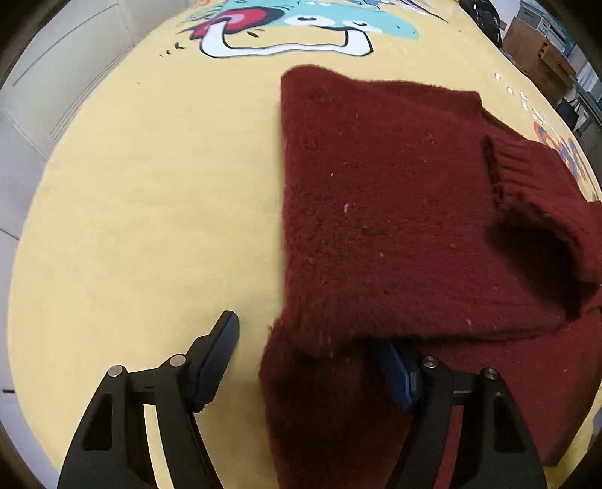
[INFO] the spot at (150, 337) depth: 4.5 inches
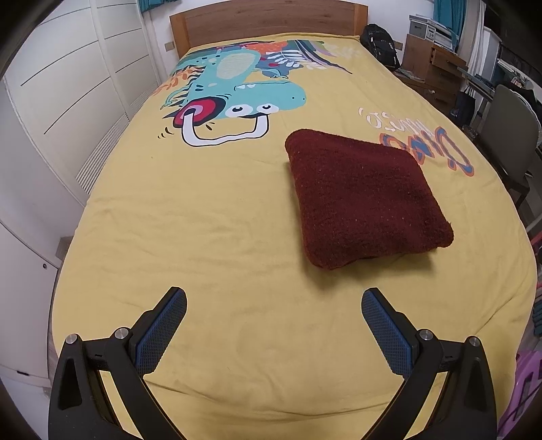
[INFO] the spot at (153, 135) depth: 21.7 inches
